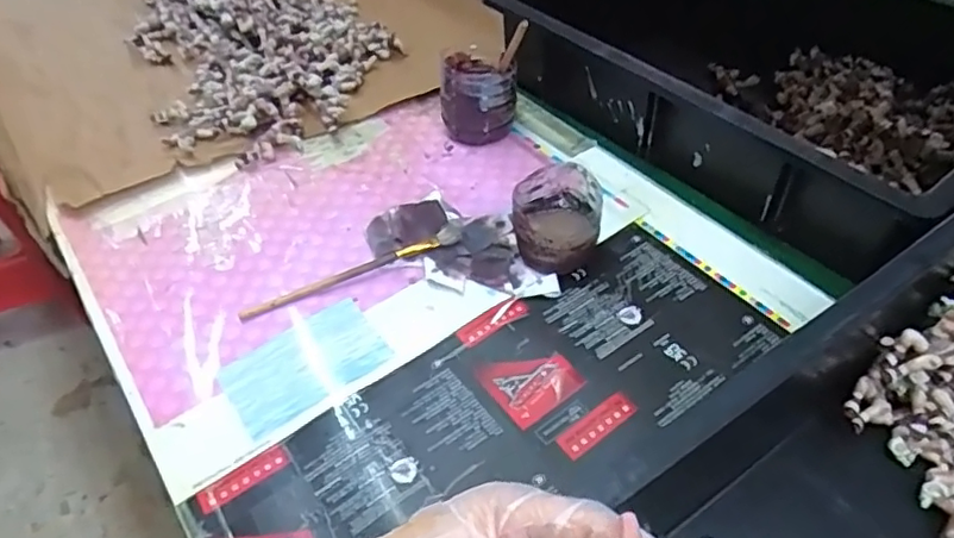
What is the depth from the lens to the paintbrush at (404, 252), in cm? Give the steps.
Edges: (244, 320), (463, 225)
Real span across the line of sight ≈ 18.5 cm
Apparent span = sqrt((463 - 244)^2 + (320 - 225)^2) = 239 px
Focal length ≈ 660 px
Depth = focal length * real span / apparent span = 660 * 18.5 / 239 = 51.1 cm
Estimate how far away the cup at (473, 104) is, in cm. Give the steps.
Edges: (478, 58), (478, 145)
Real span across the line of sight ≈ 8.3 cm
Apparent span = 145 - 58 = 87 px
Depth = focal length * real span / apparent span = 660 * 8.3 / 87 = 63.0 cm
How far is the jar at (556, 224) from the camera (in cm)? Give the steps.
Edges: (558, 161), (558, 274)
Real span across the line of sight ≈ 8.7 cm
Apparent span = 274 - 161 = 113 px
Depth = focal length * real span / apparent span = 660 * 8.7 / 113 = 50.8 cm
